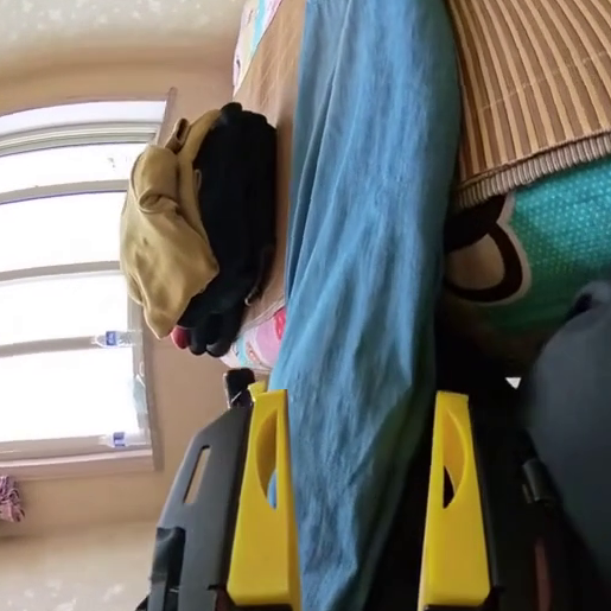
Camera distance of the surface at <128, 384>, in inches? Around 55.3 inches
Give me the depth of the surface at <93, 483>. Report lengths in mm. Around 1145 millimeters
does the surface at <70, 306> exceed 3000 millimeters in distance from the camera No
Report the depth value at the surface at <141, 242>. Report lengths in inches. Around 18.5 inches
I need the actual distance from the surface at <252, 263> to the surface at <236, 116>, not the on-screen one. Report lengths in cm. Around 25.1 centimeters
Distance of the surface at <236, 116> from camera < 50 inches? Yes
